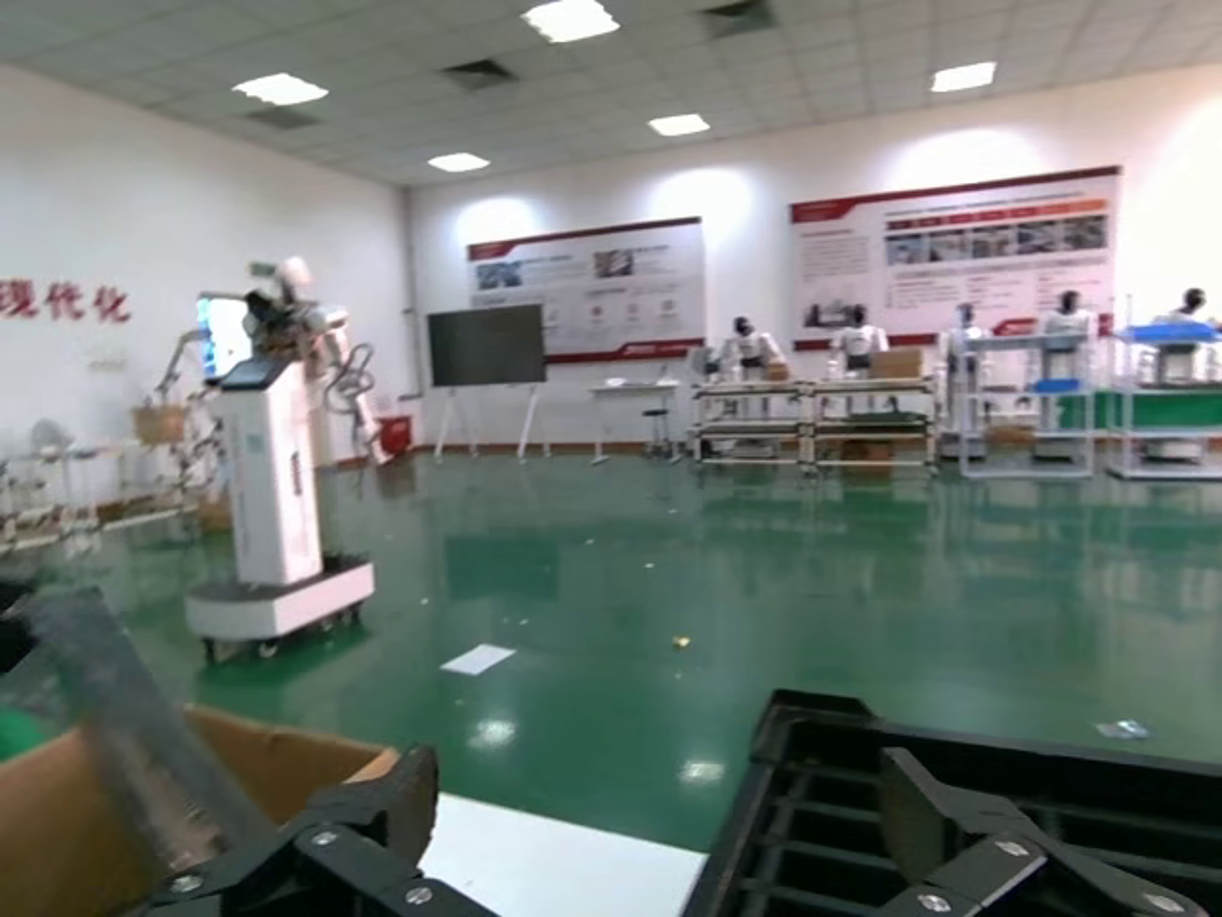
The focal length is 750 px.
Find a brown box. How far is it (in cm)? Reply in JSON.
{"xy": [898, 363], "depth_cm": 626.0}
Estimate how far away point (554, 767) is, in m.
2.103
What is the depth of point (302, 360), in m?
3.206
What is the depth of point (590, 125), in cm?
703.4
